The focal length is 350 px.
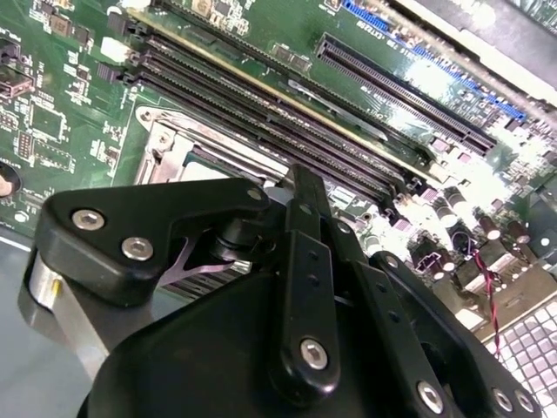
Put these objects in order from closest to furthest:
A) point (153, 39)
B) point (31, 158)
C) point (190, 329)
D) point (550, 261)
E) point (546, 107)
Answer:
point (190, 329) → point (546, 107) → point (153, 39) → point (550, 261) → point (31, 158)

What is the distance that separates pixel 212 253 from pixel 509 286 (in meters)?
0.170

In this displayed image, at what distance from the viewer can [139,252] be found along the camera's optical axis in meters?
0.073

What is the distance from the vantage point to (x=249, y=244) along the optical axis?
113mm

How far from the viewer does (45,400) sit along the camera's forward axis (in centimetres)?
16.8

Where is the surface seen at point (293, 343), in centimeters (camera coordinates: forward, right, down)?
(6.4, 0.3, 2.6)

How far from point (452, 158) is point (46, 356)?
23.4cm

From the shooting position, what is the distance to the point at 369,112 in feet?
0.525

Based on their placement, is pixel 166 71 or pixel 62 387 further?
pixel 62 387

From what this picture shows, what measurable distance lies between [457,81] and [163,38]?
12.8 cm

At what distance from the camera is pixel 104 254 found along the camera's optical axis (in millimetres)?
69

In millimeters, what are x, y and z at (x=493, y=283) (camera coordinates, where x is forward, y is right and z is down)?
(191, 121, 43)

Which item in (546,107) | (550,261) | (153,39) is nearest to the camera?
(546,107)

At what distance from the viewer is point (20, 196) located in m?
0.205

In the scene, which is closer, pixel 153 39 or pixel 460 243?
pixel 153 39

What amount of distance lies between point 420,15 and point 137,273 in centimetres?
8.3

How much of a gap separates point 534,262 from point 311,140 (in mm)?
135

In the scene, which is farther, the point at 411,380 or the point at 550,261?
the point at 550,261

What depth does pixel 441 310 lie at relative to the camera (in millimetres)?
107

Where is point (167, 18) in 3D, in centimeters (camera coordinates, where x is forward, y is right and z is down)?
(12.9, -4.1, -7.1)

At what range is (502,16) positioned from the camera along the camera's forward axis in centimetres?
7.6

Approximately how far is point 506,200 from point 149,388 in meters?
0.192

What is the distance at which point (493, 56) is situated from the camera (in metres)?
0.080
